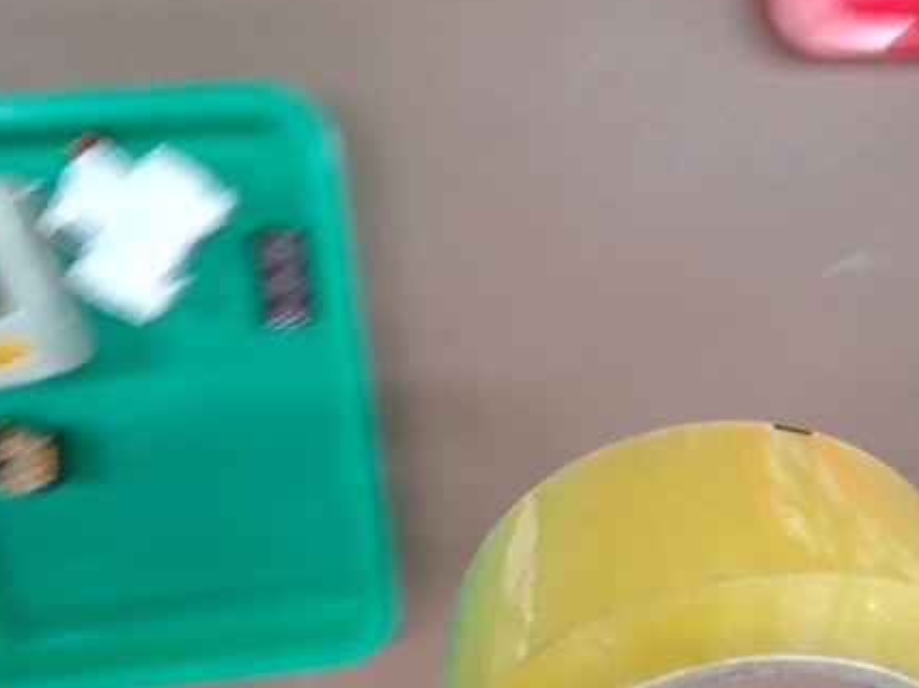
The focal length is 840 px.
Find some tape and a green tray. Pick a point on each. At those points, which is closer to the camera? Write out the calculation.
Tape: pixel (698, 551), depth ≈ 11.7 cm
Green tray: pixel (211, 545), depth ≈ 50.8 cm
Compare the depths: 11.7 < 50.8
Closer to the camera: tape
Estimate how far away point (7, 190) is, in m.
0.40
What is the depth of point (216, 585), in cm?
51.7
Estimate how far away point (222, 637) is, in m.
0.52
